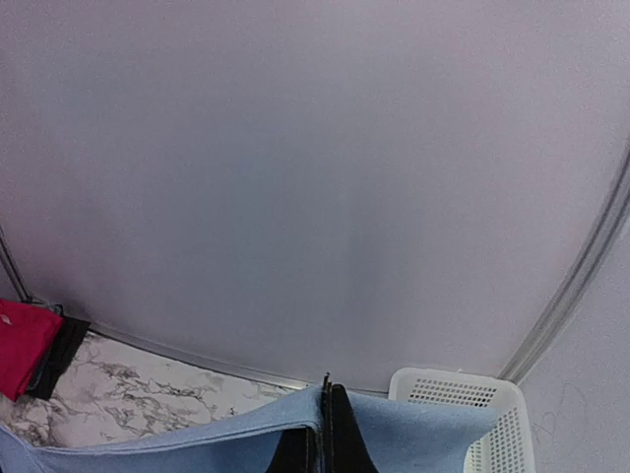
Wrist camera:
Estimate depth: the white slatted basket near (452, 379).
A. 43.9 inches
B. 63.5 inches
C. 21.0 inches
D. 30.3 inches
C. 21.0 inches

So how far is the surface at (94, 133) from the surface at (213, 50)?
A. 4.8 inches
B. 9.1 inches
B. 9.1 inches

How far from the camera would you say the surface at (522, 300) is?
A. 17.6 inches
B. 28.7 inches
A. 17.6 inches

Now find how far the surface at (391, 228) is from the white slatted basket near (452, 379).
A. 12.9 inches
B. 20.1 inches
A. 12.9 inches

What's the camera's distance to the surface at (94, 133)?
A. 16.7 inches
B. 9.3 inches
A. 16.7 inches

